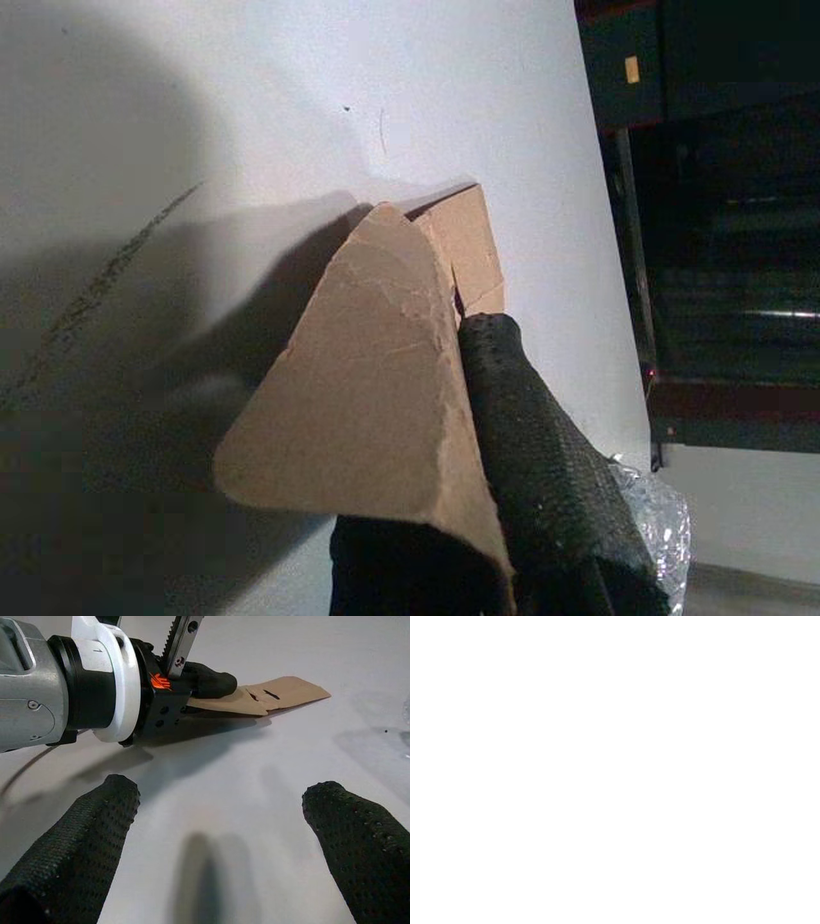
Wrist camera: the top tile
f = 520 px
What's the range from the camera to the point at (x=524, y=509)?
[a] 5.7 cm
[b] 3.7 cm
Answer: [a]
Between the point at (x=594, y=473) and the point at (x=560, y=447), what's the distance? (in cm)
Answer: 0.5 cm.
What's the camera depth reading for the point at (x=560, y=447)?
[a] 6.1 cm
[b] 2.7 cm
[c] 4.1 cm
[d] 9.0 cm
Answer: [a]
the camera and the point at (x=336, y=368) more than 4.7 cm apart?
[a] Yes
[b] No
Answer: [a]
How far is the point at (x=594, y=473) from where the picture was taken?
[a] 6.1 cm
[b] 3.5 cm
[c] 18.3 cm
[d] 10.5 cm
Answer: [a]
